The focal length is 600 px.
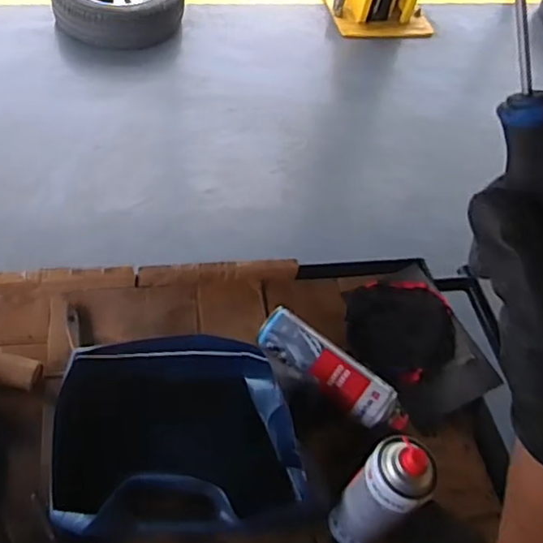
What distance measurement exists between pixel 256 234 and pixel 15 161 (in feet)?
3.430

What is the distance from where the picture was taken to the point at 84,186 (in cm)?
222.7

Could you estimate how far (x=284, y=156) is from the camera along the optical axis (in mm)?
2464

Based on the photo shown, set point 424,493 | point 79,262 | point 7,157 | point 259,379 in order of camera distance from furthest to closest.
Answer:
point 7,157 → point 79,262 → point 259,379 → point 424,493

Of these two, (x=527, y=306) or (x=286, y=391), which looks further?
(x=286, y=391)

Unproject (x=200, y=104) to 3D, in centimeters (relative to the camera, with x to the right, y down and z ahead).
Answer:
(-31.8, -75.2, 262.9)

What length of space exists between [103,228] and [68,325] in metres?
1.201

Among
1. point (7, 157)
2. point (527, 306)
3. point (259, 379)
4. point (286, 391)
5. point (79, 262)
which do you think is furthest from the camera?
point (7, 157)

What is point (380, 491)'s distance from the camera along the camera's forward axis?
65.5 centimetres

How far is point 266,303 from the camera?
95.7cm

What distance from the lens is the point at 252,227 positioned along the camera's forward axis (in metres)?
2.023

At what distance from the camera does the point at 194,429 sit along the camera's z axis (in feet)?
2.861

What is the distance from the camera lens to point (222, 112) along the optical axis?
2540mm

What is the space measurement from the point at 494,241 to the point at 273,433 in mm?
621

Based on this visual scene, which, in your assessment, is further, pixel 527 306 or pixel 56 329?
pixel 56 329

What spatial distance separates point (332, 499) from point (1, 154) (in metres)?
2.045

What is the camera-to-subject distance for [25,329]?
884mm

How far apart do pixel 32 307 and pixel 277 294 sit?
0.382 meters

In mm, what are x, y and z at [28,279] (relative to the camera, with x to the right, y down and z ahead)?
(-365, 13, 871)

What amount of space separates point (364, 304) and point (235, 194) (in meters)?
1.398

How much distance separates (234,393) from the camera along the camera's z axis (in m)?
0.869

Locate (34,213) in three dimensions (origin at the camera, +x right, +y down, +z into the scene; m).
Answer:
(-0.828, -0.203, 2.008)

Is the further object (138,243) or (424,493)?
(138,243)
